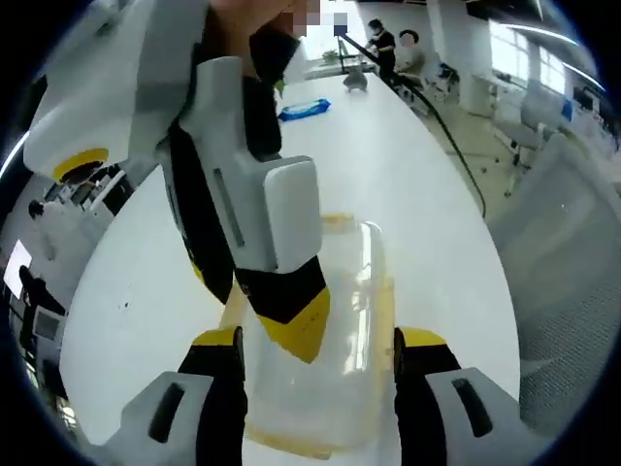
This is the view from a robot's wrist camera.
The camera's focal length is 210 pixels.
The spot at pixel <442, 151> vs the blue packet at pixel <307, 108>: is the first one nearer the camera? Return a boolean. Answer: true
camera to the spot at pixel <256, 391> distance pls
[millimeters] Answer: roughly 148 millimeters
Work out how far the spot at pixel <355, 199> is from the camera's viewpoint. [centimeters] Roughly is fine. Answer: roughly 29 centimeters
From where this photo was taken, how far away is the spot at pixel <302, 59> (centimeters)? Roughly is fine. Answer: roughly 280 centimeters
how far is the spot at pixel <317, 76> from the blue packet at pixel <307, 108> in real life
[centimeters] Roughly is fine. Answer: roughly 302 centimeters
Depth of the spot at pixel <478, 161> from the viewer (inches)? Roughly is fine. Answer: roughly 60 inches
